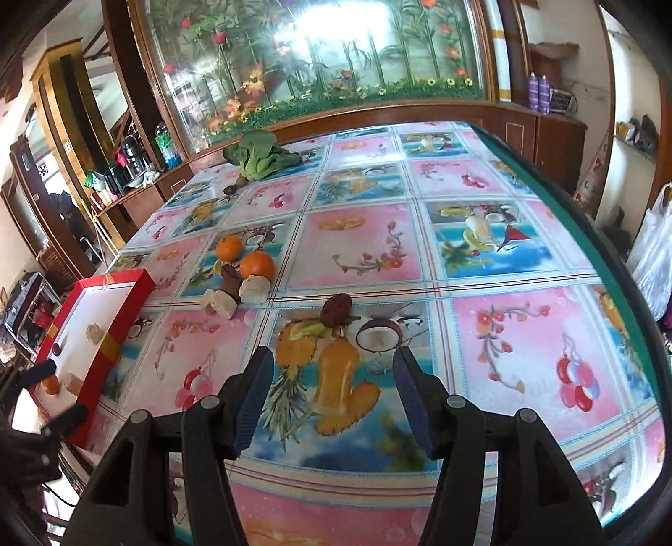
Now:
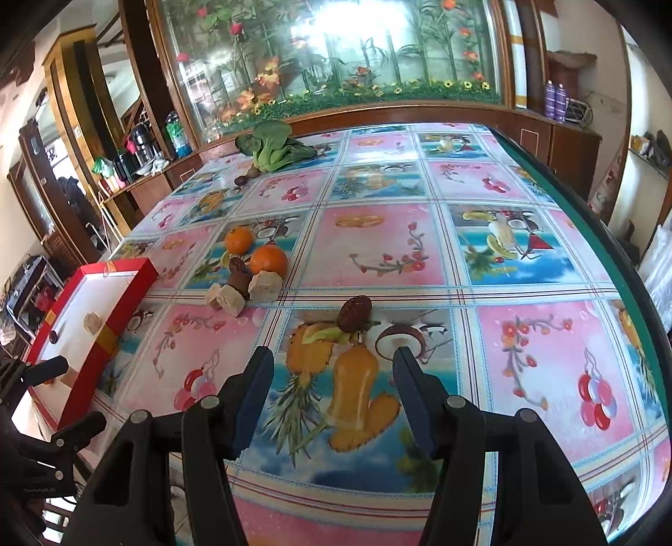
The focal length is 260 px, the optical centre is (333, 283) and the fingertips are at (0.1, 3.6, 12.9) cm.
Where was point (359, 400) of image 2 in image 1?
[341, 388]
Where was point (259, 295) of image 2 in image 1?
[249, 298]
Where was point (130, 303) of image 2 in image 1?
[130, 313]
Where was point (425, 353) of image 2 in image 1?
[402, 343]
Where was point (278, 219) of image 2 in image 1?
[266, 226]
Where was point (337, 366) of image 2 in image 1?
[321, 359]
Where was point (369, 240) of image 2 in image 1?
[350, 241]
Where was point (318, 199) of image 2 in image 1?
[303, 205]
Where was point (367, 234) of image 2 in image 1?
[349, 236]
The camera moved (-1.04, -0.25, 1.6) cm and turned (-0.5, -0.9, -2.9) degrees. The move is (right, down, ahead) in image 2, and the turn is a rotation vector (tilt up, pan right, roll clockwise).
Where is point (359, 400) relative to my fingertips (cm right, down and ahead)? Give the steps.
Match in image 1: (341, 388)
Lens distortion: too large to triangulate
Depth by eye ≈ 13.9 cm
Right of the camera ≈ 1.5 cm
Down from the camera ≈ 6.8 cm
From the fingertips = (right, down, depth) − fingertips = (1.5, 6.8, 13.9) − (0.1, 3.6, 12.9) = (1.4, 3.2, 1.0) cm
Between the fingers? no
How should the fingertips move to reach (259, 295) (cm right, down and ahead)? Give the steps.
Match in image 1: (249, 298)
Lens distortion: small
With the camera's turn undone = (249, 298) rotated by (0.5, 0.9, 2.9) degrees = (253, 292)
Shift in x = 253 − 259 = -6 px, too small to triangulate
Depth by eye ≈ 20.2 cm
Right of the camera ≈ -5.9 cm
Down from the camera ≈ 0.9 cm
From the fingertips = (right, down, depth) − fingertips = (-5.9, 0.9, 20.2) − (0.1, 3.6, 12.9) = (-6.0, -2.7, 7.3) cm
Between the fingers? no
